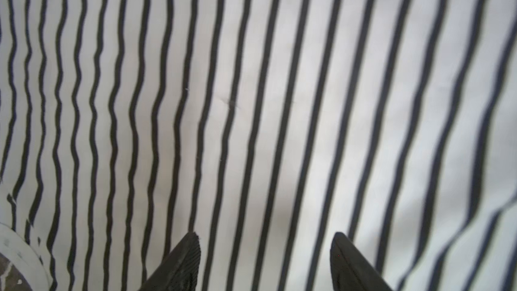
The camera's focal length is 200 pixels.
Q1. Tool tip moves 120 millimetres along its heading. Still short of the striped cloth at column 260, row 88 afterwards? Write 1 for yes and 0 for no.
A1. 0

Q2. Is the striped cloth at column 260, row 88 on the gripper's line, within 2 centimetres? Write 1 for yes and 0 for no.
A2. 0

